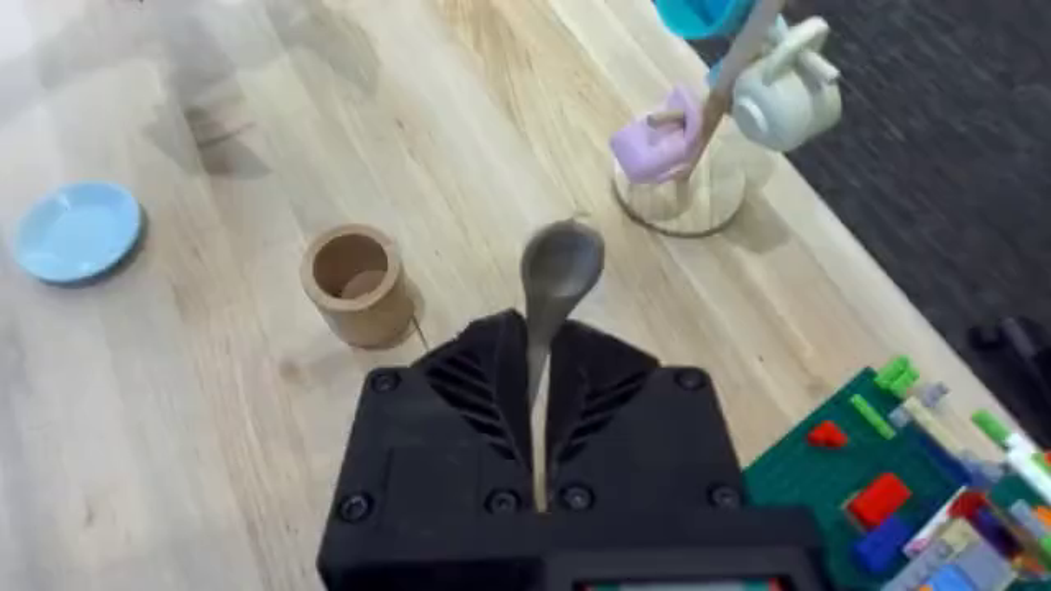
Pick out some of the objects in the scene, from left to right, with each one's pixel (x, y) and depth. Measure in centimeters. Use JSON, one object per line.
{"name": "light blue plate", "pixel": [78, 232], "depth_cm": 41.6}
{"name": "brown cylindrical cup", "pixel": [353, 274], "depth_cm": 40.1}
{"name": "white mug", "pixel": [790, 96], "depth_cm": 31.6}
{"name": "green building block baseplate", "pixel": [792, 471], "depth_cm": 36.5}
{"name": "red toy block", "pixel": [825, 434], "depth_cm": 36.8}
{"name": "green toy block", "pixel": [871, 416], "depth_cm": 37.8}
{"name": "blue toy block", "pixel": [877, 550], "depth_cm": 32.7}
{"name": "red toy block", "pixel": [885, 494], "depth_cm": 34.1}
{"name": "green toy block", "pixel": [899, 365], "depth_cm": 39.2}
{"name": "green toy block", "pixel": [900, 384], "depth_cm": 38.7}
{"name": "blue toy block", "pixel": [946, 462], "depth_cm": 36.7}
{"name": "red toy block", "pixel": [966, 504], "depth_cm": 30.7}
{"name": "blue toy block", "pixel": [984, 521], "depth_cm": 28.7}

